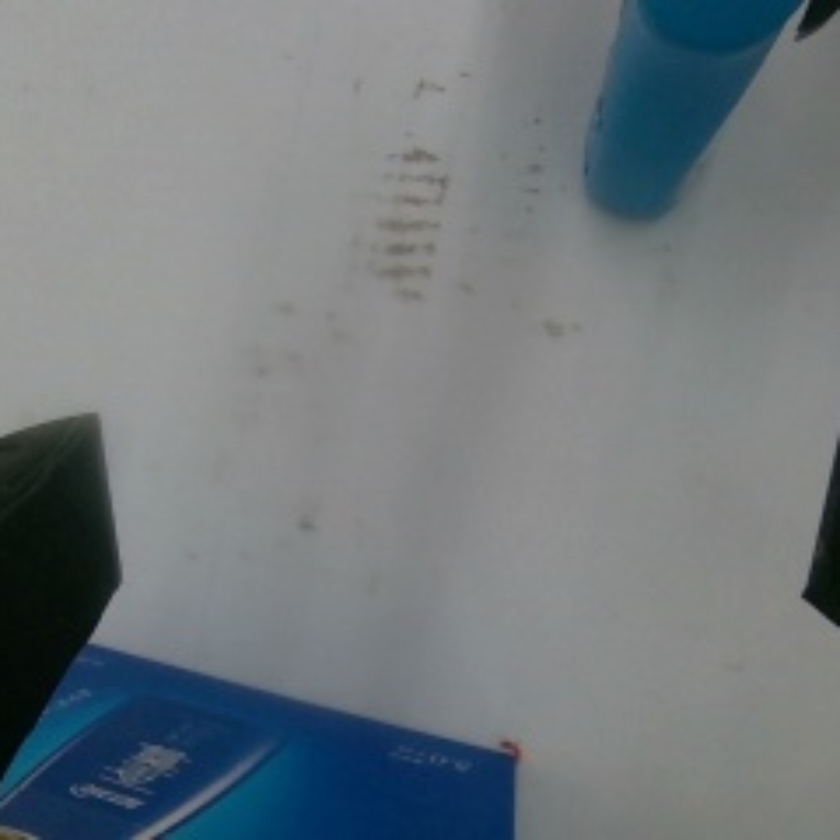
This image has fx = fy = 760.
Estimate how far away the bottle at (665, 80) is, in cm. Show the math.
Real size ≈ 4.2 cm
Opposite edges: (612, 45), (723, 118)
Size in pixels = √((723 − 612)² + (118 − 45)²) = 133 px
Distance = focal length × real size / size in pixels = 760 × 4.2 / 133 = 24.0 cm
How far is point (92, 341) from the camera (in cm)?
37.7
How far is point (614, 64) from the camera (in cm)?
24.3
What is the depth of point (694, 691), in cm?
32.0
